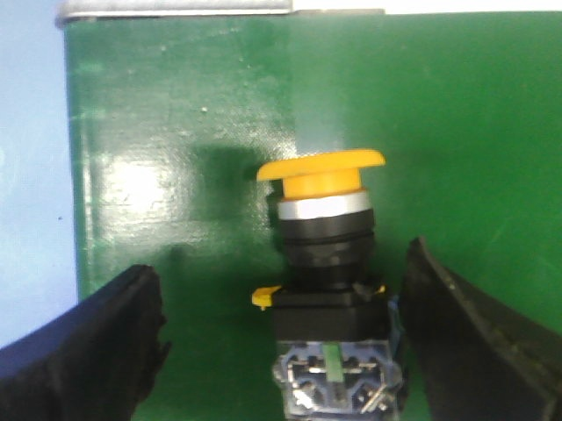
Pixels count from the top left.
Depth to the spot at pixel (307,283), please. I need it in cm. Roughly is fine.
Answer:
approximately 13 centimeters
If I'm looking through this camera, how far away is the spot at pixel (101,307) (cm)? Roughly is fine.
Answer:
approximately 9 centimeters
How far away from the viewer does the spot at pixel (492,21) sit (cm)? Roughly is fine.
Answer:
approximately 16 centimeters
